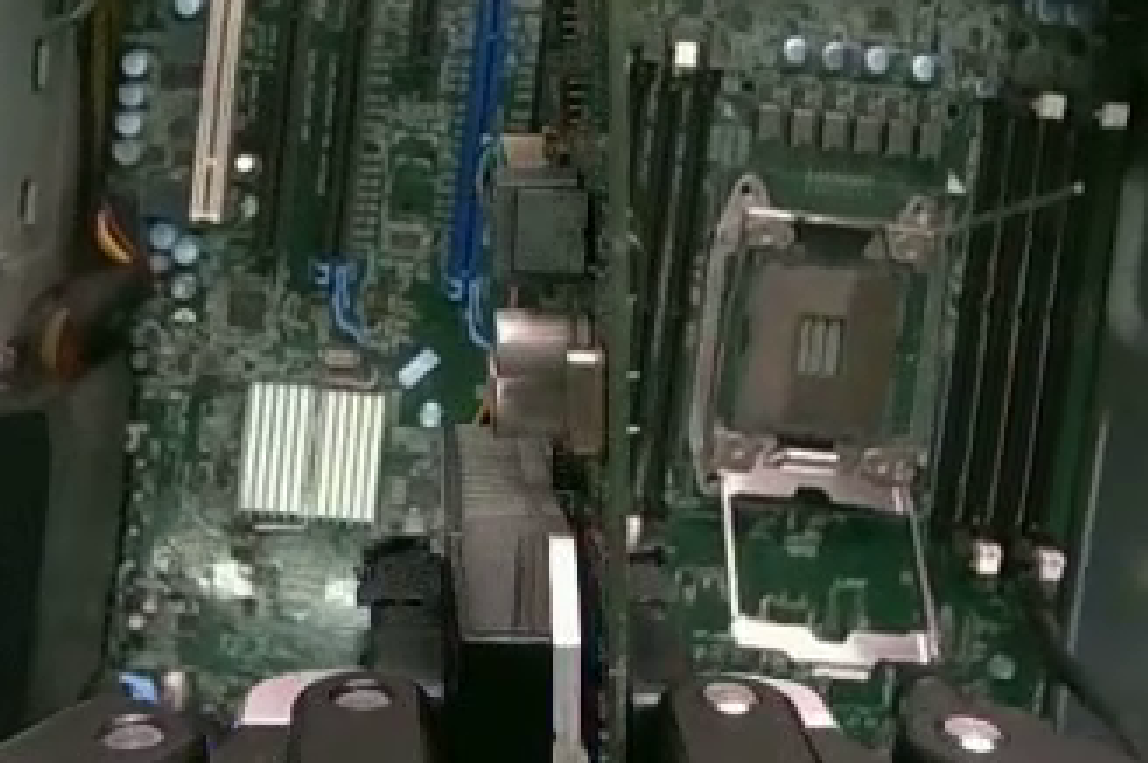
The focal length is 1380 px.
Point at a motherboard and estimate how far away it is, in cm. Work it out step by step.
Location: (873, 89)
Edges: (116, 235), (1092, 281)
Size in the image = √((1092 - 116)² + (281 - 235)²) = 977 px
Real size ≈ 31.1 cm
Distance = focal length × real size / size in the image = 1380 × 31.1 / 977 = 43.9 cm
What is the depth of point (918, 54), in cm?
43.7
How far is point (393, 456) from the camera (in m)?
0.439
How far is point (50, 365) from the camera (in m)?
0.365
